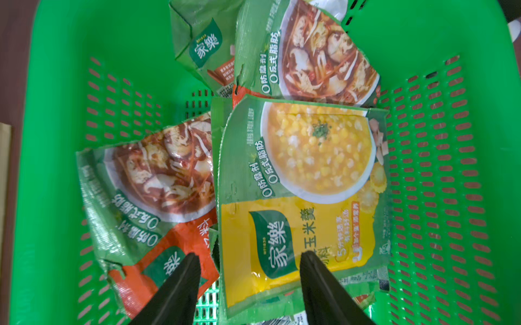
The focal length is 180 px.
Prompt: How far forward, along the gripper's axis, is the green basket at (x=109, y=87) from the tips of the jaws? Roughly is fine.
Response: 6 centimeters

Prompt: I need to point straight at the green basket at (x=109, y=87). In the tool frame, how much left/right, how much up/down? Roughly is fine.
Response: left by 9 centimeters, up by 7 centimeters

